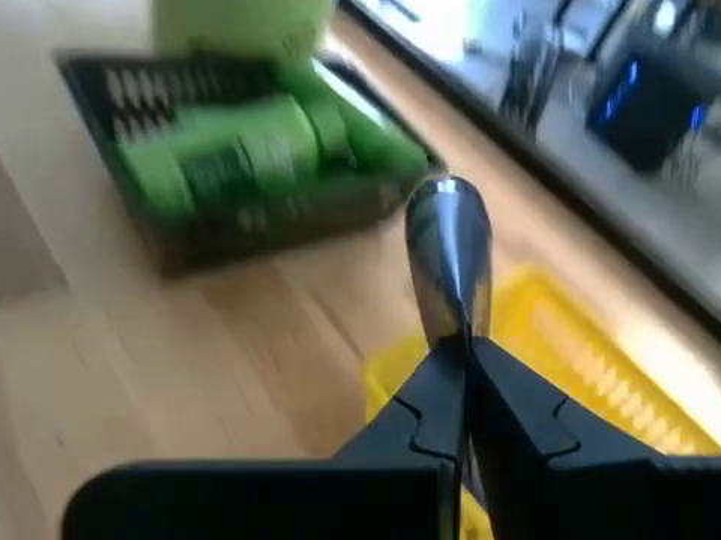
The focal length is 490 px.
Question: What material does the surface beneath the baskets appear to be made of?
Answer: Light-coloured wood

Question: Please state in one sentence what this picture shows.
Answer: The picture shows a dark gripper grasping a shiny metallic object over a wooden surface that holds a black basket of green items and a yellow basket.

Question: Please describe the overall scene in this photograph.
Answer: A dark gripper holds a shiny metallic object with a rounded end above a light wooden surface. A black basket containing green items stands on the surface, and a yellow basket is partly visible behind the gripper. The background is blurred and includes a dark device with small blue lights.

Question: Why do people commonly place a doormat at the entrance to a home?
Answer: A doormat allows people to wipe dirt and moisture from their shoes before they enter.

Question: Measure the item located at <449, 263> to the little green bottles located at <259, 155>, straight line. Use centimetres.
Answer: 12.8 cm

